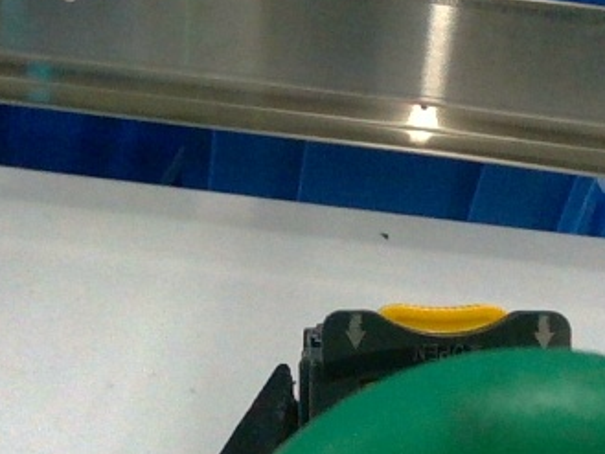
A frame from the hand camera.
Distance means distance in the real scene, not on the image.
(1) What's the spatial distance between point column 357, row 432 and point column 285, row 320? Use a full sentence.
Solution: The Euclidean distance from point column 357, row 432 to point column 285, row 320 measures 37.3 cm.
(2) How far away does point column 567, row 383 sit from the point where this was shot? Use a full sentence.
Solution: Seen from the camera, point column 567, row 383 lies at a depth of 6.8 cm.
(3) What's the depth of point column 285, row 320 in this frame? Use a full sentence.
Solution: Point column 285, row 320 appears at a camera distance of 44.0 cm.
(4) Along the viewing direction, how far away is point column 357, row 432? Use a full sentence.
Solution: The range from the camera to point column 357, row 432 is 6.9 cm.
